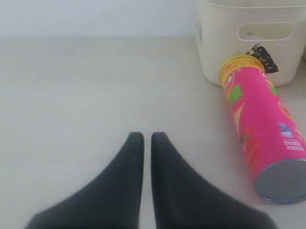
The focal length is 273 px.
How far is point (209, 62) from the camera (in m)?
0.467
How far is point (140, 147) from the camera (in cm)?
9.9
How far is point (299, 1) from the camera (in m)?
0.469
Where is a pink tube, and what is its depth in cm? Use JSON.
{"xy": [262, 128], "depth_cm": 30.0}
